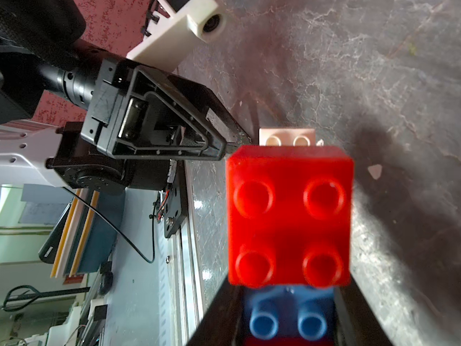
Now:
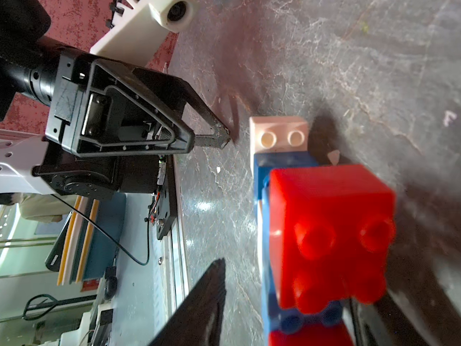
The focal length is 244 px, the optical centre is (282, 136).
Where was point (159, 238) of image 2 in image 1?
[167, 236]
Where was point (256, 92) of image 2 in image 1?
[285, 99]
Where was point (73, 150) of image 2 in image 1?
[108, 152]
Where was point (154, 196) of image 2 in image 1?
[162, 193]
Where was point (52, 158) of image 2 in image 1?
[65, 151]
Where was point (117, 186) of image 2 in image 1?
[127, 182]
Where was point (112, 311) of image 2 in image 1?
[106, 307]
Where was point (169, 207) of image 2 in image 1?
[180, 206]
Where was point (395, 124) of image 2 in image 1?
[445, 145]
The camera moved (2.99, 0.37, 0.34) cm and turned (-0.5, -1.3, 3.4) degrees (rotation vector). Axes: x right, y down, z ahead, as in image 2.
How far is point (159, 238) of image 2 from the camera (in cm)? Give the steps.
Match in image 1: (167, 236)
Lens distortion: small, but non-square pixels can throw off triangulation
Depth by eye ≈ 37.4 cm
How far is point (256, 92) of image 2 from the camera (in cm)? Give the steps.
Match in image 1: (285, 99)
Lens distortion: small
Without the rotation = (285, 99) rotated by (0.5, 1.3, -3.4) degrees = (288, 97)
Disparity in x = 288 - 256 = 32 px
Pixels from centre = 288 - 282 = 6 px
Depth = (focal length * move right - pixels from centre * move ahead) / disparity = (244 * 2.99 - 6 * 0.34) / 32 = (729.56 - 2.04) / 32 = 727.52 / 32 = 22.7 cm
